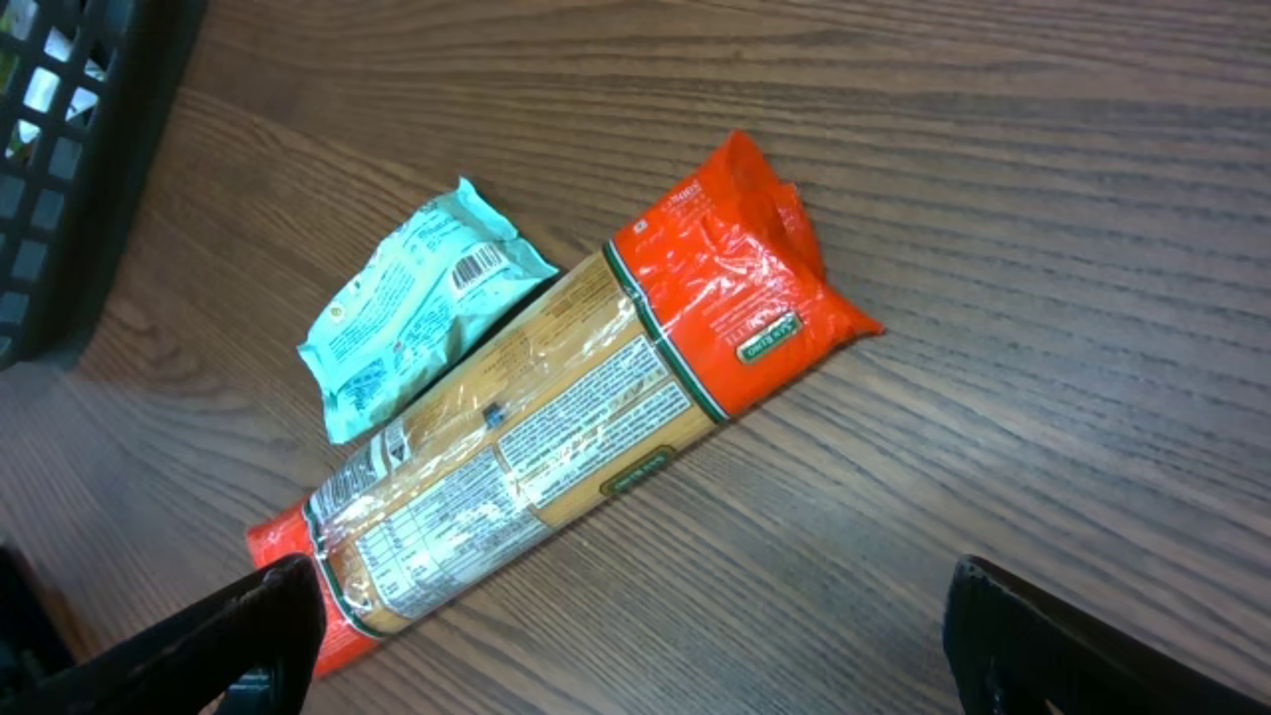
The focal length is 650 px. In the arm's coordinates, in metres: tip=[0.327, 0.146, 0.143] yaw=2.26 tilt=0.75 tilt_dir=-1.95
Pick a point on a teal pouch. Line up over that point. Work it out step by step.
Teal pouch: pixel (408, 308)
Where the gripper would land: (805, 535)
Offset right in the image: about -0.177 m
Offset up in the image: about 0.100 m
Image right, in the arm's axes = (cos(yaw), sin(yaw)) = (cos(2.26), sin(2.26)) = (-0.636, 0.772)
Image up, in the arm's axes = (-sin(yaw), cos(yaw)) = (-0.772, -0.636)
Move = offset right * image right + offset up * image up = -0.177 * (-0.636, 0.772) + 0.100 * (-0.772, -0.636) = (0.035, -0.200) m
Goal = tip + move = (0.327, 0.146) + (0.035, -0.200) = (0.362, -0.054) m
Distance to move = sqrt(0.035^2 + (-0.200)^2) = 0.203 m
Lined up before moving (within 0.02 m)? 0.203 >= 0.02, so no
